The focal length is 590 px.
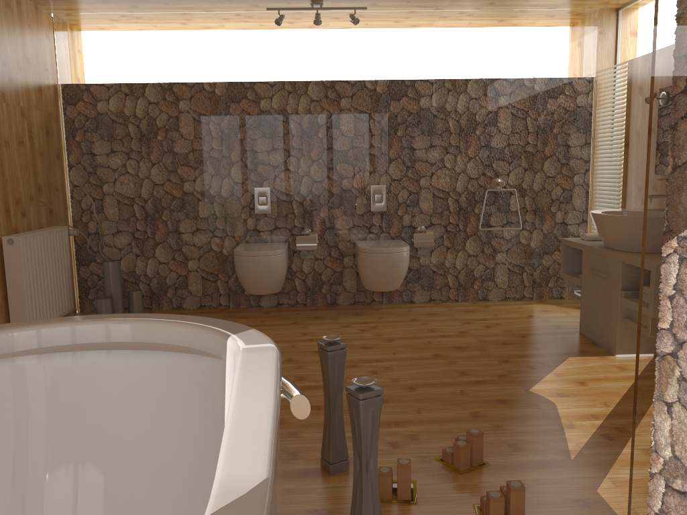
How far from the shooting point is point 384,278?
419cm

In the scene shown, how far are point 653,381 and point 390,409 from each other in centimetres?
127

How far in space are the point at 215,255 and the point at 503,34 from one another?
8.93 ft

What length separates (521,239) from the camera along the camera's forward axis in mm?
4635

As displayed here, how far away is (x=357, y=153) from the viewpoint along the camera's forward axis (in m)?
4.49

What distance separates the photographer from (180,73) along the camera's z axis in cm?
436

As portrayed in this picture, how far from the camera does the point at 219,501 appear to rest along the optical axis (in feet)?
2.68

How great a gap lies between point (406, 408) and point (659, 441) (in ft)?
4.02

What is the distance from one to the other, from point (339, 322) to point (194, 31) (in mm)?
2351

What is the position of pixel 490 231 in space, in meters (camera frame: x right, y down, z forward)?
(1.14, -0.21, 4.62)

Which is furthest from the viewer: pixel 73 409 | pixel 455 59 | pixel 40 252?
pixel 455 59

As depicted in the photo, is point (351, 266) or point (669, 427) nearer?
point (669, 427)

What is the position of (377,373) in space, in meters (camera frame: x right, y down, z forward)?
(0.18, 0.60, 3.08)

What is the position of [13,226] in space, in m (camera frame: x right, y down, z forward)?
(-2.03, -0.19, 3.66)

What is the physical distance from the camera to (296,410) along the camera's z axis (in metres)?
1.24

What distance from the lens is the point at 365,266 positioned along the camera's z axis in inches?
165

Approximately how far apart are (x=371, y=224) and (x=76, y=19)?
8.53 ft

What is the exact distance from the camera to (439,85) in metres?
4.44

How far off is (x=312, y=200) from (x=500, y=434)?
8.54 ft

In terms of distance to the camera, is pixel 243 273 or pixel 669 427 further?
pixel 243 273

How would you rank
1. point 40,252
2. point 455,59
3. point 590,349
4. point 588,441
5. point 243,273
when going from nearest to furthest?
point 588,441 → point 590,349 → point 40,252 → point 243,273 → point 455,59

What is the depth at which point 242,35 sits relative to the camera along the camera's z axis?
14.2 feet
